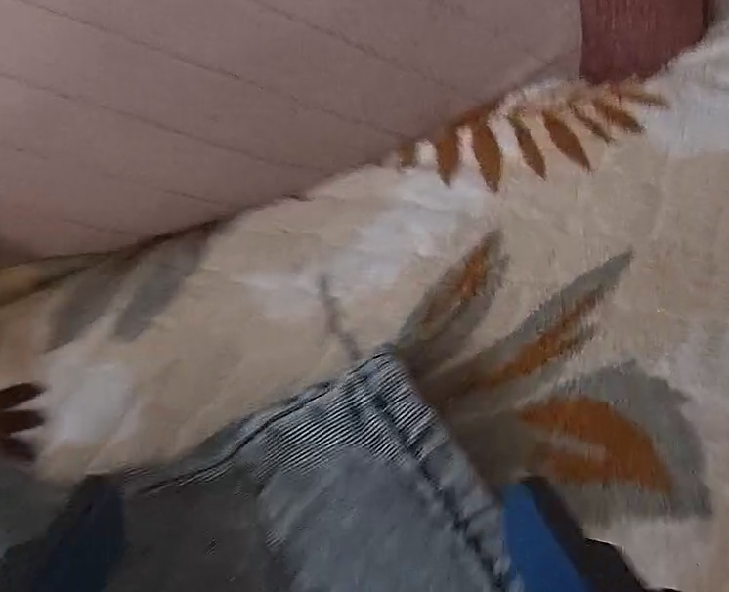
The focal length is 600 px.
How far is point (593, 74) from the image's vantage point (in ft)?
0.86

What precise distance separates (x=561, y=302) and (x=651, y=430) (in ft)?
0.19

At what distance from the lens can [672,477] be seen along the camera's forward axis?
165mm

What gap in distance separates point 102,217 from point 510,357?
0.636ft

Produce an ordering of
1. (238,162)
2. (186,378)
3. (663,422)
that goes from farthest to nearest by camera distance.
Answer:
(238,162)
(186,378)
(663,422)

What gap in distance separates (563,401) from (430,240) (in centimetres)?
8.5

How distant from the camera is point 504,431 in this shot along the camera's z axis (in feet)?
0.62

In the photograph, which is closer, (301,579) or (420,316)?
(301,579)

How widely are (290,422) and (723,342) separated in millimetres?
153

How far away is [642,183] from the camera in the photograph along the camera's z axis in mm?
229

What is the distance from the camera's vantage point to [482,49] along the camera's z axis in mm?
248

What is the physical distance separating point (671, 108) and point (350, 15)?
15.2cm

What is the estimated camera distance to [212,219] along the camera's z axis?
0.909 ft

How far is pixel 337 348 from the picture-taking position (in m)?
0.22

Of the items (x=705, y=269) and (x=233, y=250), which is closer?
(x=705, y=269)

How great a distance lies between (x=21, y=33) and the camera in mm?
211

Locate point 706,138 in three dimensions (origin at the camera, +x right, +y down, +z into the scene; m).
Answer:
(0.154, -0.072, 0.234)

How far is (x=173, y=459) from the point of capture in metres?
0.20

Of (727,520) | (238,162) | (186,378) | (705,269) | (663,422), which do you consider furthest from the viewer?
(238,162)

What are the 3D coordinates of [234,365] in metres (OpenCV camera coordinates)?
(-0.050, 0.027, 0.227)

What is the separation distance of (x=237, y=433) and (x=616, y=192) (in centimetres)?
17.4

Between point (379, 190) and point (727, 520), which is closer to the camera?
point (727, 520)

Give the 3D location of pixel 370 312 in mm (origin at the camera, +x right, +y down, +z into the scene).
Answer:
(2, 6, 227)
